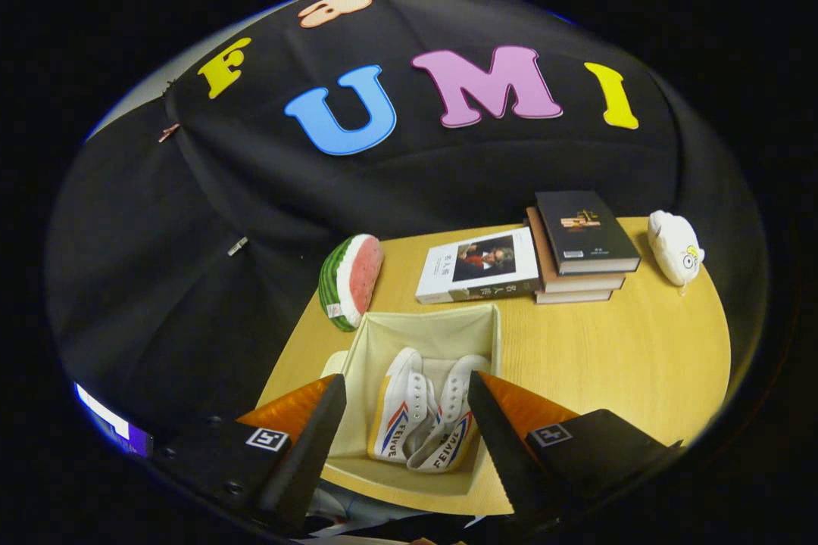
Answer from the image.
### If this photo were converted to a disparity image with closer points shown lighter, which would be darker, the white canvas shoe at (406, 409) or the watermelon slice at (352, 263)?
the watermelon slice

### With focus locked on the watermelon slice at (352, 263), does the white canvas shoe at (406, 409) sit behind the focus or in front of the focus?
in front of the focus

